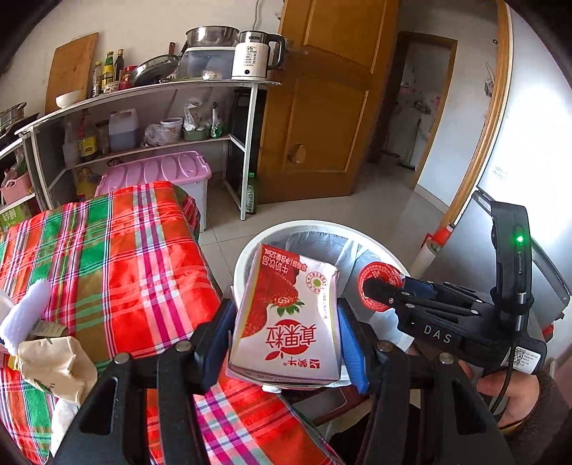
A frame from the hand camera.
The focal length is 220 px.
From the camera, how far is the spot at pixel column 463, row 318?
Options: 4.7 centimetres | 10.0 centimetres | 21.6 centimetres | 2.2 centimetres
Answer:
10.0 centimetres
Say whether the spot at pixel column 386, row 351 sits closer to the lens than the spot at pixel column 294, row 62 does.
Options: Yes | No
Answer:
Yes
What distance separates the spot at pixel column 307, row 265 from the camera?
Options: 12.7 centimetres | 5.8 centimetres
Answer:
12.7 centimetres
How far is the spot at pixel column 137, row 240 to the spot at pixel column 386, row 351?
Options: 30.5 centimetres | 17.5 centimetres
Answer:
30.5 centimetres
